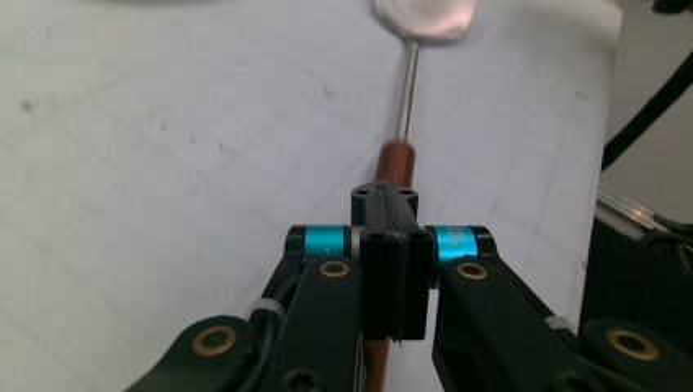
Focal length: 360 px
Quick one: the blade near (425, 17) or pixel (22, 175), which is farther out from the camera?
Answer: the blade near (425, 17)
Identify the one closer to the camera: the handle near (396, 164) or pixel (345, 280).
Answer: pixel (345, 280)
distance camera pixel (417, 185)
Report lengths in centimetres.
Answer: 18.3 centimetres
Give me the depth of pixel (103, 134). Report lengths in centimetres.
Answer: 16.3 centimetres
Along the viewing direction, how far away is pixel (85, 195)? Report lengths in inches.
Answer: 5.7 inches
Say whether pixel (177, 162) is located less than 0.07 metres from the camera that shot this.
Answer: no
